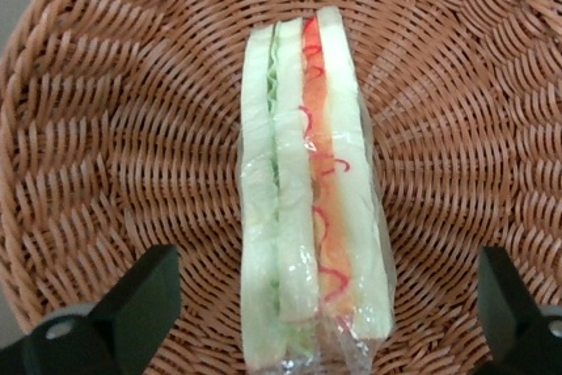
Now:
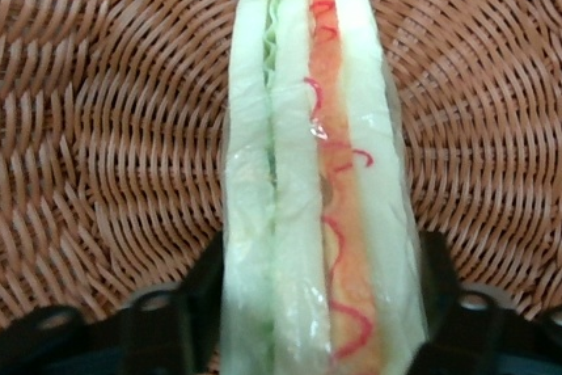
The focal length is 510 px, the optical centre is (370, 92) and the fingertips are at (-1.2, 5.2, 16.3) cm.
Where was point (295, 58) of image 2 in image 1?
[292, 91]
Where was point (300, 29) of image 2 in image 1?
[295, 68]
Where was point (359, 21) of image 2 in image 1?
[340, 62]
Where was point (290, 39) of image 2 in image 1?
[287, 76]
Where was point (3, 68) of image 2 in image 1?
[57, 99]
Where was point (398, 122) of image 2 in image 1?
[370, 139]
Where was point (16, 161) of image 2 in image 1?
[64, 174]
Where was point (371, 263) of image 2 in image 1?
[348, 237]
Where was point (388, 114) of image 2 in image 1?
[361, 133]
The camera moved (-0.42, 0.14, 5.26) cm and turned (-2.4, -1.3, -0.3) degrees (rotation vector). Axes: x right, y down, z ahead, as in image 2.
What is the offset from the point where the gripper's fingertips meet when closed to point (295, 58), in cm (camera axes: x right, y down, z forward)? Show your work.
Same point in image 1: (292, 91)
Lens distortion: small, but the parallax is too slight for a reliable depth
Estimated depth ≈ 15.4 cm
Right of the camera = (x - centre x) × depth / focal length = (295 - 370) × 15.4 / 510 = -2.3 cm
Down from the camera = (y - centre y) × depth / focal length = (58 - 92) × 15.4 / 510 = -1.0 cm
From the fingertips = (right, down, depth) - fingertips = (-2.3, -1.0, 15.4) - (-1.2, 5.2, 16.3) = (-1.1, -6.2, -0.9) cm
Between the fingers? no
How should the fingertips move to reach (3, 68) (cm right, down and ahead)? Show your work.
Same point in image 1: (57, 99)
Lens distortion: small
With the camera's turn undone = (57, 99) rotated by (2.4, 1.3, 0.3) degrees = (73, 76)
Shift in x = 73 - 3 = 70 px
Pixels from centre = 73 - 370 = -297 px
Depth = (focal length × move right - pixels from centre × move ahead) / shift = (510 × (-0.42) - (-297) × 5.26) / 70 = (-214.2 - (-1562.22)) / 70 = 1348.02 / 70 = 19.3 cm
Right of the camera = (x - centre x) × depth / focal length = (3 - 370) × 19.3 / 510 = -13.9 cm
Down from the camera = (y - centre y) × depth / focal length = (68 - 92) × 19.3 / 510 = -0.9 cm
From the fingertips = (right, down, depth) - fingertips = (-13.9, -0.9, 19.3) - (-1.2, 5.2, 16.3) = (-12.7, -6.1, 3.0) cm
Between the fingers? no
